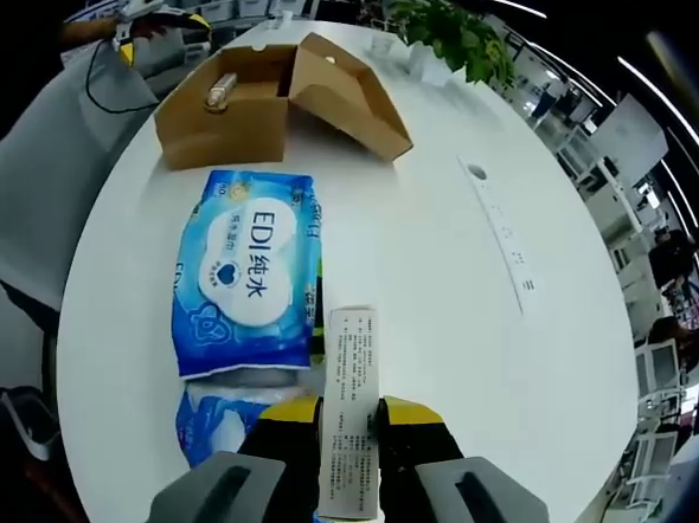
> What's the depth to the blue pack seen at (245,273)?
17.3 centimeters.
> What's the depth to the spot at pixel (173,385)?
14.9 centimeters.
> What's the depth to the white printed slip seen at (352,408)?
10.2 centimeters.
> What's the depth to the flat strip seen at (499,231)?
31.9 centimeters.
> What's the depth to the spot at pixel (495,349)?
22.9 centimeters.
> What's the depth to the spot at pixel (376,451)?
8.7 centimeters.
